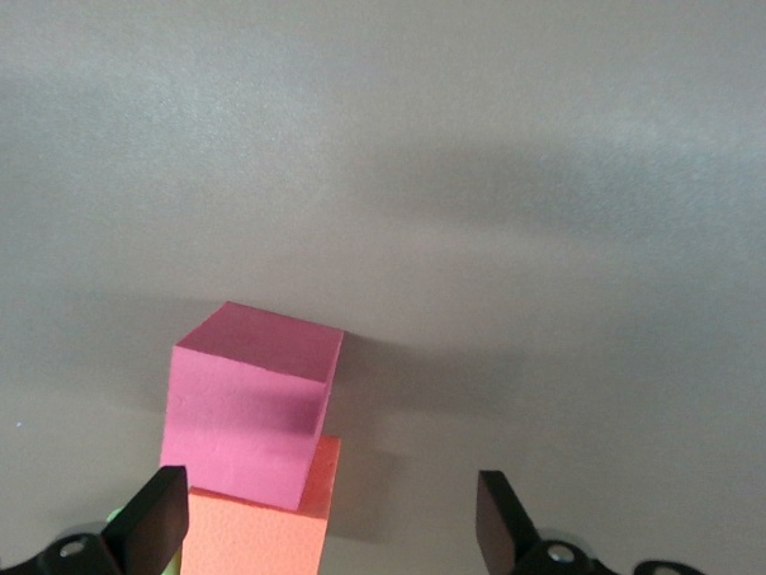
Prompt: distance gripper fingertips→the orange block at pixel column 253, row 552 (cm)?
Response: around 7.0 centimeters

Prompt: Identify whether the magenta block at pixel column 253, row 406 is left or right of the gripper in the image.
Response: left

Prompt: What forward distance along the tool axis separates the fingertips from the magenta block at pixel column 253, row 406 (cm)?
Response: around 2.9 centimeters

